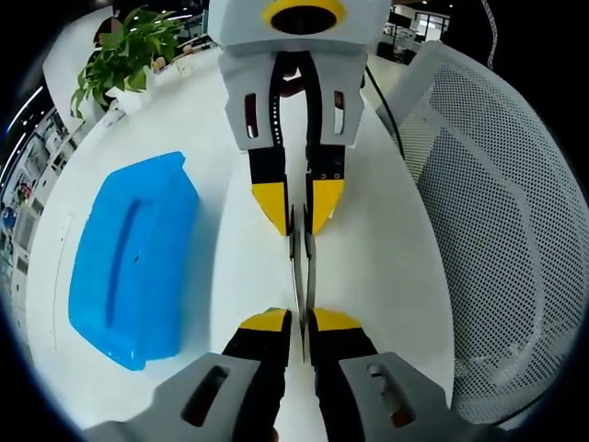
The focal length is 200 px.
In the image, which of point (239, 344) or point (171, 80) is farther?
point (171, 80)

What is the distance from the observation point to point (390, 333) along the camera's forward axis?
10.9cm

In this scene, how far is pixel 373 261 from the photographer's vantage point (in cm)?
13.7

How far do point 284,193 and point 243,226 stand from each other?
0.05 meters

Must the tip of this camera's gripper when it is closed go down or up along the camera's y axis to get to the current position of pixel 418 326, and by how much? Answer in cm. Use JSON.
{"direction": "down", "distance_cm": 2.0}

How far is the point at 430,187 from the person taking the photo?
0.21 meters

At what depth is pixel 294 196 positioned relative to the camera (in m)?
0.17

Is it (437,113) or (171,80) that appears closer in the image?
(437,113)

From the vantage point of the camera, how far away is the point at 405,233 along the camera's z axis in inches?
5.80

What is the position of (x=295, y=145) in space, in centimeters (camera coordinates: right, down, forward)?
(-0.2, -8.6, 20.6)

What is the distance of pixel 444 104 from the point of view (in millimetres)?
161

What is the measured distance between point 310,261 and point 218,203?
0.10m

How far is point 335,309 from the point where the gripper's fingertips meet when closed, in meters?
0.02

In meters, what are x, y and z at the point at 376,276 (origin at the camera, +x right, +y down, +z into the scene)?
(0.059, 0.041, 0.131)

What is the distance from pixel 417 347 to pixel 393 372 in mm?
91

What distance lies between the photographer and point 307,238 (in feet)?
0.49

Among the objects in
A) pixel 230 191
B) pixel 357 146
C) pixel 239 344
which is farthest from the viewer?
pixel 357 146

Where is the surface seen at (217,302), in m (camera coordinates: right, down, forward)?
(-0.059, 0.060, 0.126)

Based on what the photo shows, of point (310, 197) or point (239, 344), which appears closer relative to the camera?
point (239, 344)

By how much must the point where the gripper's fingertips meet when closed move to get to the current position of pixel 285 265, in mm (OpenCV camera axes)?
(-12, -26, 24)

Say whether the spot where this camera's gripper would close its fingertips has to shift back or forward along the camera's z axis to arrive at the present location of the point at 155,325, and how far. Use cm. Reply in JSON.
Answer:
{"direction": "back", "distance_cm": 3.0}

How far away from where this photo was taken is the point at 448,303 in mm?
113

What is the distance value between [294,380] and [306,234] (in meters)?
0.11

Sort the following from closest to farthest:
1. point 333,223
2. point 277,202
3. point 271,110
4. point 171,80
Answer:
1. point 271,110
2. point 277,202
3. point 333,223
4. point 171,80

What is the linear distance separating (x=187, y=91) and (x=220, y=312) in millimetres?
516

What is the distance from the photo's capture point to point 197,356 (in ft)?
0.34

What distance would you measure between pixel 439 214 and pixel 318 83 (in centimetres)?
20.6
